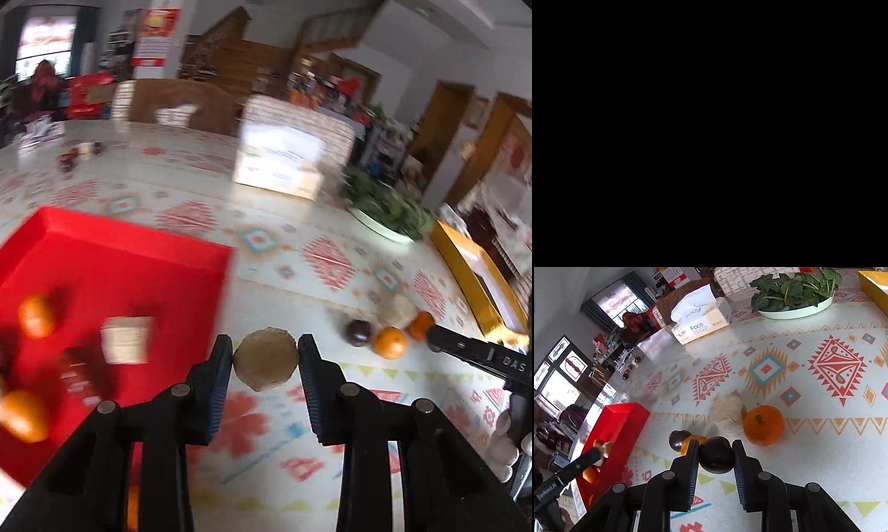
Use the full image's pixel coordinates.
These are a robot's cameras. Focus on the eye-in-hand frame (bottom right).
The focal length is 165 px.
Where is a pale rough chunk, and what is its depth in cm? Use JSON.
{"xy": [728, 413], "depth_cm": 15.2}
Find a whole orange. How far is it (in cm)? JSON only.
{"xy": [763, 425], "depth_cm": 12.5}
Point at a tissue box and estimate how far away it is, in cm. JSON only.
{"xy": [702, 323], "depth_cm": 35.0}
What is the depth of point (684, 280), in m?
2.062
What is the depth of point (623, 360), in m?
0.829
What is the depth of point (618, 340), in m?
3.170
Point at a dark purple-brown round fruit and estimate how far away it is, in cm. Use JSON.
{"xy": [716, 454], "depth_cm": 10.8}
